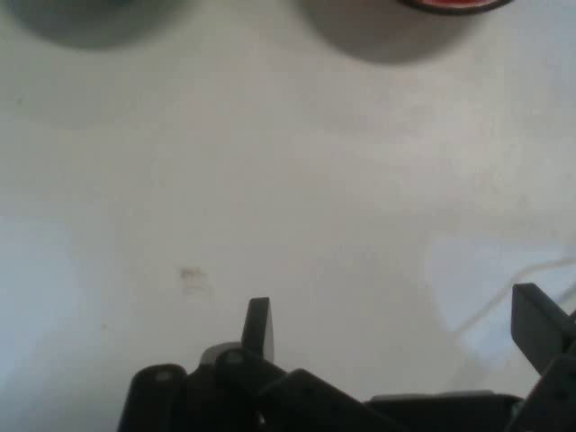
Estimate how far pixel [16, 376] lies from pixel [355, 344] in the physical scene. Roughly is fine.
21 cm.

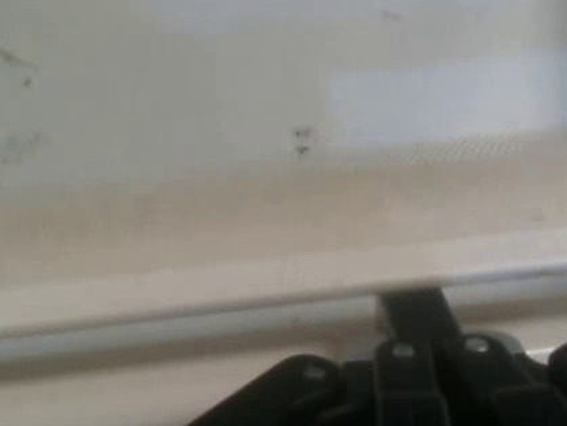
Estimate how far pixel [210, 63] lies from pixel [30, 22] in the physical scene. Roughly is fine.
7 cm.

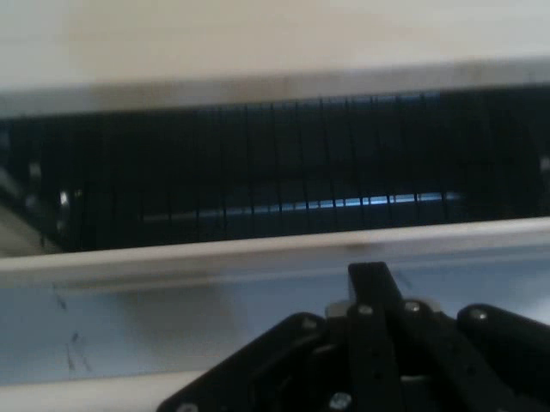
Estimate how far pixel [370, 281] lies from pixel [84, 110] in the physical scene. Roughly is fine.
12 cm.

